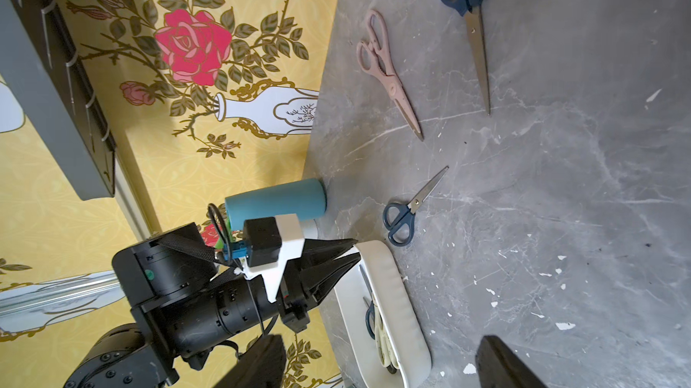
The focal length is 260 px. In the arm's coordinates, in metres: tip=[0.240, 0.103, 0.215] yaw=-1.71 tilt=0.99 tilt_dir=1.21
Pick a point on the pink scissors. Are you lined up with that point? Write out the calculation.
Pink scissors: pixel (379, 54)
Going straight down, the gripper lands at: (597, 226)
Offset right in the image ≈ -0.299 m
Offset up in the image ≈ 0.170 m
Image right, in the arm's axes = (cos(yaw), sin(yaw)) = (cos(-1.71), sin(-1.71)) = (-0.139, -0.990)
Image up, in the arm's axes = (-sin(yaw), cos(yaw)) = (0.990, -0.139)
Move = offset right * image right + offset up * image up = -0.299 * (-0.139, -0.990) + 0.170 * (0.990, -0.139) = (0.210, 0.272) m
Target = tip + move = (0.240, 0.103) + (0.210, 0.272) = (0.450, 0.375) m
Distance to move = sqrt(0.210^2 + 0.272^2) = 0.344 m
Lined up (within 0.02 m)? 0.344 >= 0.02, so no
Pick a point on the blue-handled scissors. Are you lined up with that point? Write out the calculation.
Blue-handled scissors: pixel (407, 209)
Going straight down, the gripper lands at: (597, 226)
Offset right in the image ≈ -0.223 m
Offset up in the image ≈ -0.043 m, ignoring height (the point only appears above the landing spot because of the viewpoint)
Image right, in the arm's axes = (cos(yaw), sin(yaw)) = (cos(-1.71), sin(-1.71)) = (-0.139, -0.990)
Image up, in the arm's axes = (-sin(yaw), cos(yaw)) = (0.990, -0.139)
Move = offset right * image right + offset up * image up = -0.223 * (-0.139, -0.990) + (-0.043) * (0.990, -0.139) = (-0.012, 0.227) m
Target = tip + move = (0.240, 0.103) + (-0.012, 0.227) = (0.228, 0.330) m
Distance to move = sqrt((-0.012)^2 + 0.227^2) = 0.227 m
Lined up (within 0.02 m)? 0.227 >= 0.02, so no
